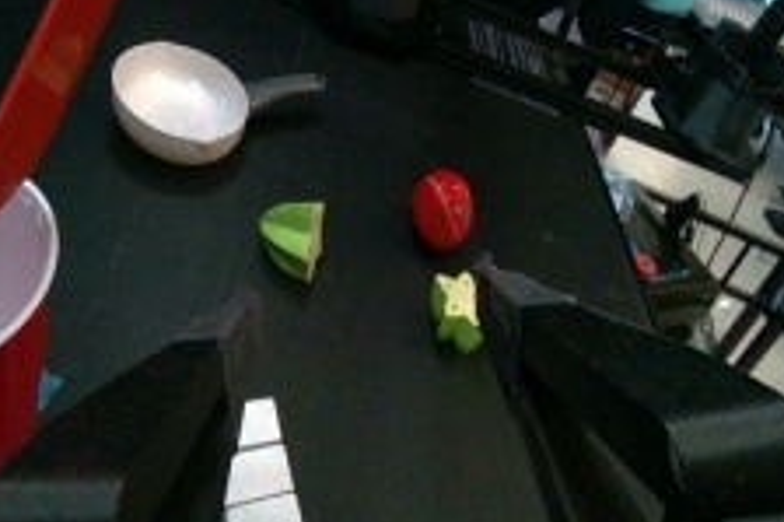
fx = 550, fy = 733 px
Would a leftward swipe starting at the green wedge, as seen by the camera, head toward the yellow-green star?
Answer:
No.
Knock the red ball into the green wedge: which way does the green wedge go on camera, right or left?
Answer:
Left.
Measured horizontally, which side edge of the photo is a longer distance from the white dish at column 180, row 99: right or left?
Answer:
Right.
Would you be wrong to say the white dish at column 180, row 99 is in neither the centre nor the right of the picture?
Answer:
No.
